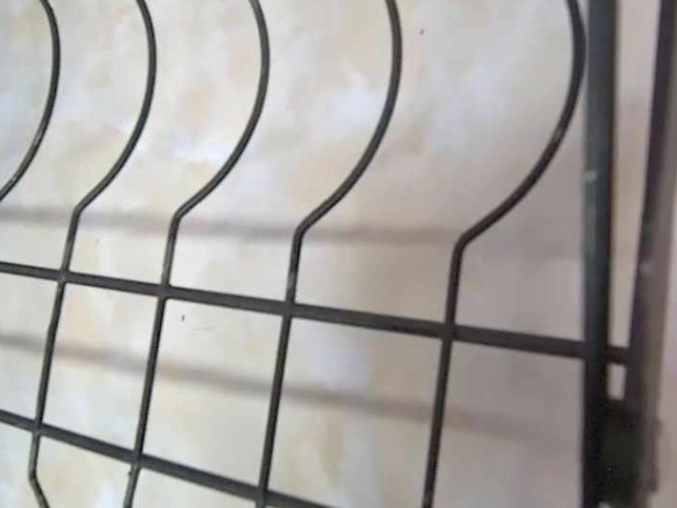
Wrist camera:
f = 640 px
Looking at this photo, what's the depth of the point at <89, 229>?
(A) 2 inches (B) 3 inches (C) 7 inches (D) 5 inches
C
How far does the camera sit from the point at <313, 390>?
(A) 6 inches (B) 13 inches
A
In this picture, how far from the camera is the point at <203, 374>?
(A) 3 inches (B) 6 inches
B
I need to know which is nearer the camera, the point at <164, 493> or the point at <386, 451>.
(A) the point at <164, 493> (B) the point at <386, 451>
B
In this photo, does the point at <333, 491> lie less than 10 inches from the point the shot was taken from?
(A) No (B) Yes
B
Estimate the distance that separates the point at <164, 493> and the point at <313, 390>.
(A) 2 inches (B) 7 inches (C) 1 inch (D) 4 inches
A
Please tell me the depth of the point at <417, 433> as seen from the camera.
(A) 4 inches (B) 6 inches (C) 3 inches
B
